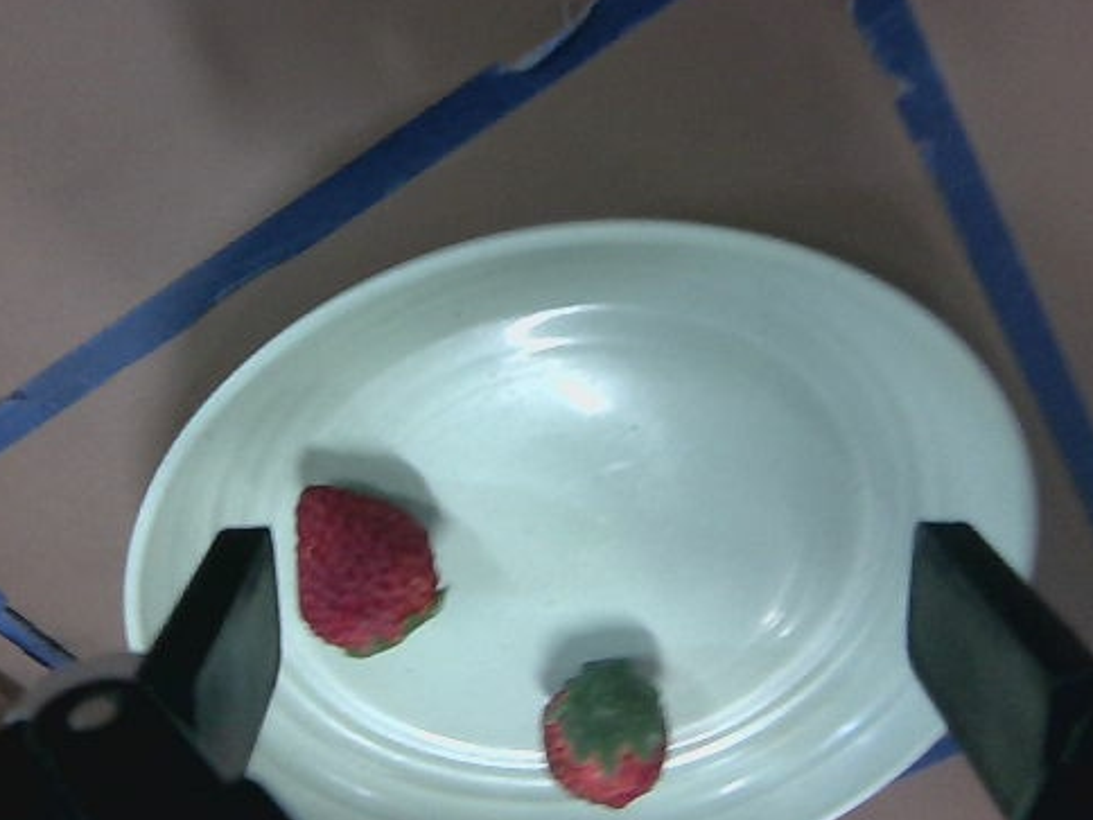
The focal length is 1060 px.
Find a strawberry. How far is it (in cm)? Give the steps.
Pixel: (369, 590)
Edges: (366, 496), (372, 654)
Apparent size = √((372 - 366)² + (654 - 496)²) = 158 px
Physical size ≈ 3.3 cm
Distance from the camera = focal length · physical size / apparent size = 1060 · 3.3 / 158 = 22.1 cm
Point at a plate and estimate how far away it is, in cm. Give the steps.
Pixel: (669, 441)
Edges: (136, 529), (1033, 529)
Apparent size = 1033 - 136 = 897 px
Physical size ≈ 19.0 cm
Distance from the camera = focal length · physical size / apparent size = 1060 · 19.0 / 897 = 22.5 cm
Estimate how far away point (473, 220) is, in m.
0.213
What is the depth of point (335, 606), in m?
0.221
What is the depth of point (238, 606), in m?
0.123
